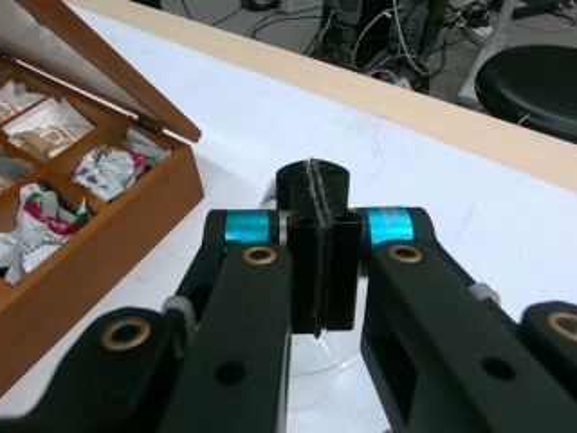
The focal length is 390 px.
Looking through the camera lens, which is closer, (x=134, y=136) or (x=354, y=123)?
(x=134, y=136)

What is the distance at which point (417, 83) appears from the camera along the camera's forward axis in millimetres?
1499

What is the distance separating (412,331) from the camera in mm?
62

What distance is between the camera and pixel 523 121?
72.5 cm

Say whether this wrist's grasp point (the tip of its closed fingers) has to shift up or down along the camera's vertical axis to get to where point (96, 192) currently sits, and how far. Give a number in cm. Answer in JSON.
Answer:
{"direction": "up", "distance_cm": 2.1}

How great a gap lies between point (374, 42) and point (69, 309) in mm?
1595

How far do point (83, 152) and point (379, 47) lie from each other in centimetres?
156.3

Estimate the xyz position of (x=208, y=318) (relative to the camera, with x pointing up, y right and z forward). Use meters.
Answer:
(-0.016, -0.012, 0.061)

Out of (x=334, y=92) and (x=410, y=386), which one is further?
(x=334, y=92)

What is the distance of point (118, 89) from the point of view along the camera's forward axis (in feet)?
0.721

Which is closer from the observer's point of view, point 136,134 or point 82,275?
point 82,275

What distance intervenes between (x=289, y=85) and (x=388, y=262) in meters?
0.333

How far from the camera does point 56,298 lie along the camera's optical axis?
0.209 m

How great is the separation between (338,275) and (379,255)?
0.75 inches

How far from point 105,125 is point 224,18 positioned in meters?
1.900

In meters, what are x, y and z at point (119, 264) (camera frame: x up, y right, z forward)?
(-0.030, -0.105, 0.242)

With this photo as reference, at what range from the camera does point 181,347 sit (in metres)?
0.065

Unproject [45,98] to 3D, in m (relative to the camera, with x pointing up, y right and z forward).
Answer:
(0.088, -0.181, 0.285)

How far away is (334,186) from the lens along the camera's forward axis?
0.104 m

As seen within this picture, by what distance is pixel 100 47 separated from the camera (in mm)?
176

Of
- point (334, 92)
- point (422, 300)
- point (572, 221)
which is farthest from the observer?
point (334, 92)

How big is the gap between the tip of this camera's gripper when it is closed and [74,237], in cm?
15.4

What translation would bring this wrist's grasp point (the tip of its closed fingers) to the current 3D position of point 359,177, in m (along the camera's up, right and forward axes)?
(0.036, 0.049, 0.190)

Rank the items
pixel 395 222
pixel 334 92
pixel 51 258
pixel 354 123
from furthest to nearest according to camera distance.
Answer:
pixel 334 92 > pixel 354 123 > pixel 51 258 > pixel 395 222

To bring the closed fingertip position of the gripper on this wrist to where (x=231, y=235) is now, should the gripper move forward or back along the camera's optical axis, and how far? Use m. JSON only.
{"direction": "back", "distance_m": 0.018}

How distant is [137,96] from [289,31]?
1794 mm

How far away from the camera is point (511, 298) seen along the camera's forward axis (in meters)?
0.240
